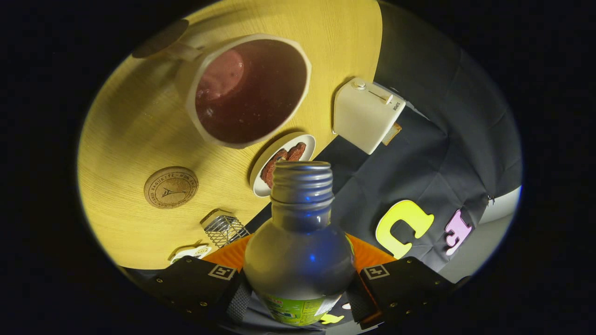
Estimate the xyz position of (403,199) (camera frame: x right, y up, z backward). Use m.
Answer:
(0.493, -0.144, -0.606)

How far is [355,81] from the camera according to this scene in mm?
312

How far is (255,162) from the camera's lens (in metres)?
0.306

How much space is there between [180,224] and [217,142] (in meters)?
0.286

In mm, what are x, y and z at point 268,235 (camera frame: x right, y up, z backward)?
(-18, -40, -77)

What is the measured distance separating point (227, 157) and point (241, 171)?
0.062 metres

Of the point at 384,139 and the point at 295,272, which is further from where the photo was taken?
the point at 384,139

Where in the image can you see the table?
(135, 125)

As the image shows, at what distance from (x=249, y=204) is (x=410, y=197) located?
28.09 inches

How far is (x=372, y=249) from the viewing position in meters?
0.093

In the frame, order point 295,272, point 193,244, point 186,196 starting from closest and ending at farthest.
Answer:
point 295,272 → point 186,196 → point 193,244

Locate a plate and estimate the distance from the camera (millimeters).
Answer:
[305, 139], 380 millimeters

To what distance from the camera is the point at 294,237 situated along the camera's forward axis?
0.072 m

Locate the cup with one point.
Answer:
[247,90]

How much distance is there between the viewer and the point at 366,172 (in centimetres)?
65.3

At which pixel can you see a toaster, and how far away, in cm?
(365, 114), 32.6 cm

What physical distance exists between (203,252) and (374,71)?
94.3cm

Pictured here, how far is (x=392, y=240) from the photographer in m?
0.569

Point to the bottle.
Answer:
(300, 242)

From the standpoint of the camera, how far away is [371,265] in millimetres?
74

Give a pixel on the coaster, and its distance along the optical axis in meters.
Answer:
(171, 187), 0.164 meters

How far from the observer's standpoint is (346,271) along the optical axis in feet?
0.220

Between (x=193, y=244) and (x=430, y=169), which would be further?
(x=430, y=169)
